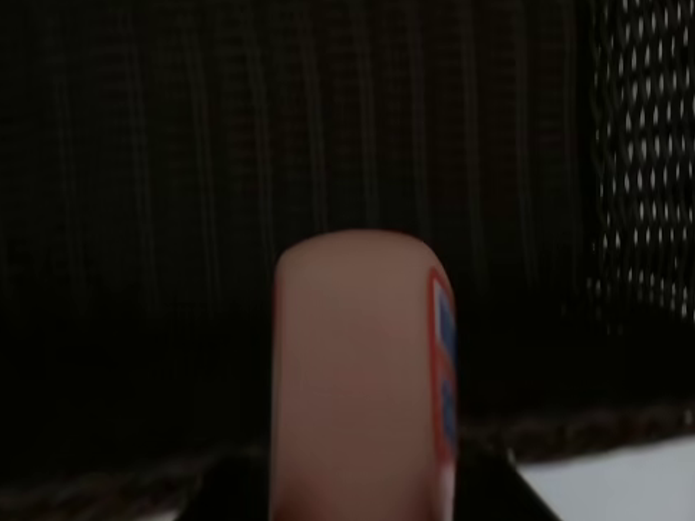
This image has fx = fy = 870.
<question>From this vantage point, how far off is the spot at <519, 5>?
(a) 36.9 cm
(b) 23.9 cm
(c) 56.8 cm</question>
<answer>a</answer>
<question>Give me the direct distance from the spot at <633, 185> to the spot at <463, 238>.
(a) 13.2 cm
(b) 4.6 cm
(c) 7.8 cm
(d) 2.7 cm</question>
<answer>c</answer>
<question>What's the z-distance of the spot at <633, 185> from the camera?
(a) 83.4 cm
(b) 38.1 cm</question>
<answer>b</answer>
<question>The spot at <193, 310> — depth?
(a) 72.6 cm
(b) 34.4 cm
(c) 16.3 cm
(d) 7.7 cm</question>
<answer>b</answer>
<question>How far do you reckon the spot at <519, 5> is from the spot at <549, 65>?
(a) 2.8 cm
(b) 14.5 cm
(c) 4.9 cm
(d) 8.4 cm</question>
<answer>a</answer>
